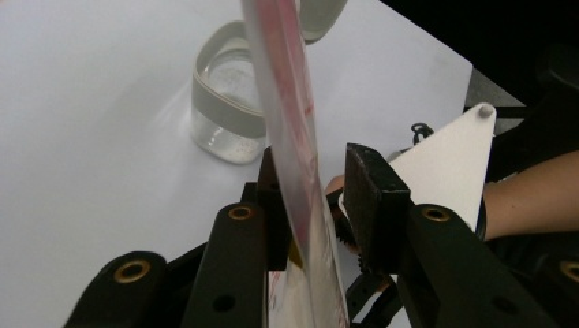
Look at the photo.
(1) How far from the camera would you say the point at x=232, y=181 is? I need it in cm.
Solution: That's 28.7 cm.
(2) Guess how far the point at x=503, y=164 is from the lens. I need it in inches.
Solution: Looks like 22.3 in.
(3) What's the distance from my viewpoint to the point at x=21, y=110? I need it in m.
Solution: 0.253 m from the camera.
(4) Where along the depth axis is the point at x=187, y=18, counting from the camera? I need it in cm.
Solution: It's roughly 33.6 cm from the lens.
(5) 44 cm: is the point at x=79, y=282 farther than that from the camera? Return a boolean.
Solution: False
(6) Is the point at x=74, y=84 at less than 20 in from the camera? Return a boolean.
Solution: True
